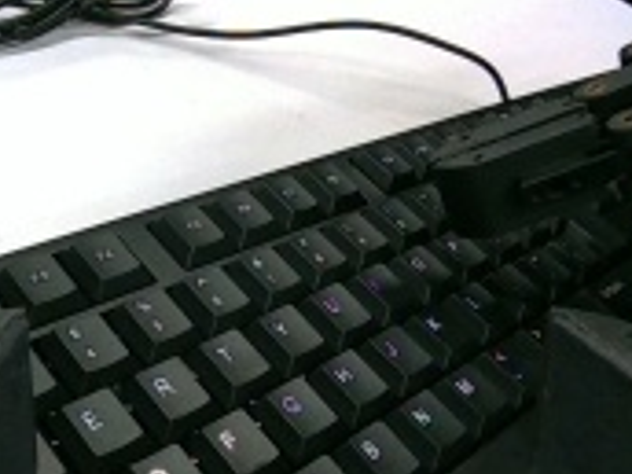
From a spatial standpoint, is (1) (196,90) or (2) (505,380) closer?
(2) (505,380)

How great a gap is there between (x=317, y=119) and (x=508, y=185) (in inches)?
5.21

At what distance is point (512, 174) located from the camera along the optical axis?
8.33 inches

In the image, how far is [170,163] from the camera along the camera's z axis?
0.28 metres

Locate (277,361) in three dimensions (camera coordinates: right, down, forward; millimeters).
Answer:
(-10, 31, 194)

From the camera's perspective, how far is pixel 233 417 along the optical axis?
174 mm

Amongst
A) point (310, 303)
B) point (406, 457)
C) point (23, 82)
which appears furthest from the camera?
point (23, 82)

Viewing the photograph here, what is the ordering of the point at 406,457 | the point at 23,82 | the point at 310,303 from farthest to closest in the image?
the point at 23,82
the point at 310,303
the point at 406,457

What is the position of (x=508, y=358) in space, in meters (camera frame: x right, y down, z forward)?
(0.052, 0.033, 0.223)

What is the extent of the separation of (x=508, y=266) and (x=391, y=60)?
16.7cm

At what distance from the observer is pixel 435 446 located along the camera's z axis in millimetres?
189

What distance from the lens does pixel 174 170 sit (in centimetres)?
27.3

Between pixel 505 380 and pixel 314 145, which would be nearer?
pixel 505 380

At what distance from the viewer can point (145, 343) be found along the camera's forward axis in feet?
0.60

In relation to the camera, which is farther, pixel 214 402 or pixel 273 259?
pixel 273 259

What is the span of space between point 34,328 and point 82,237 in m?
0.03

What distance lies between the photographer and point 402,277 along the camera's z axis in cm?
23.5

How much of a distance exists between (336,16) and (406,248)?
201 mm

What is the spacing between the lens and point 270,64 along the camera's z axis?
13.93 inches

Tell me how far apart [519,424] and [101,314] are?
10.9 centimetres

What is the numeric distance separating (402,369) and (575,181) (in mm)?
64

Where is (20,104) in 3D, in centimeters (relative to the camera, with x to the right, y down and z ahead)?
(-10.3, -4.6, 27.3)

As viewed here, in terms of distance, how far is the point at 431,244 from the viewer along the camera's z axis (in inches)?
9.83
